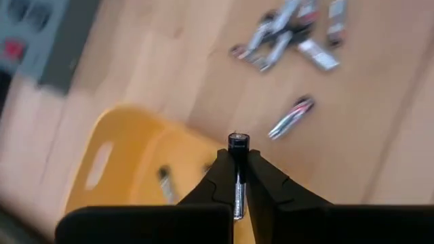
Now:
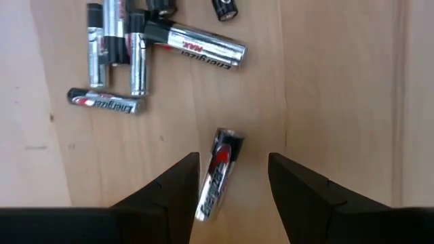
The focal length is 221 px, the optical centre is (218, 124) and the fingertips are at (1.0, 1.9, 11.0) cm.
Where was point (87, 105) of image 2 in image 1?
[238, 57]
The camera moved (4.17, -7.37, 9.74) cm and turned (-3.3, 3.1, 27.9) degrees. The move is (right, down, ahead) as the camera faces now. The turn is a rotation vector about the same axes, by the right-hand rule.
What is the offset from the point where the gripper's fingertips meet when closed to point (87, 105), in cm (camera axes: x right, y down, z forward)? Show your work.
Match in image 1: (238, 57)
Lens distortion: small
Corrected for the turn = (238, 57) rotated by (3.3, -3.1, -27.9) degrees = (189, 45)
Shift in x = 189 - 87 = 102 px
Pixels from centre = 189 - 218 = -29 px
Depth = (focal length * move right - pixels from centre * move ahead) / shift = (221 * 4.17 - (-29) * 9.74) / 102 = (921.57 - (-282.46)) / 102 = 1204.03 / 102 = 11.8 cm
Right of the camera = (x - centre x) * depth / focal length = (87 - 218) * 11.8 / 221 = -7.0 cm
Down from the camera = (y - centre y) * depth / focal length = (105 - 124) * 11.8 / 221 = -1.0 cm
From the fingertips = (right, down, depth) - fingertips = (-7.0, -1.0, 11.8) - (1.0, 1.9, 11.0) = (-8.0, -2.9, 0.8) cm
Would closing now pinch that exact spot? no
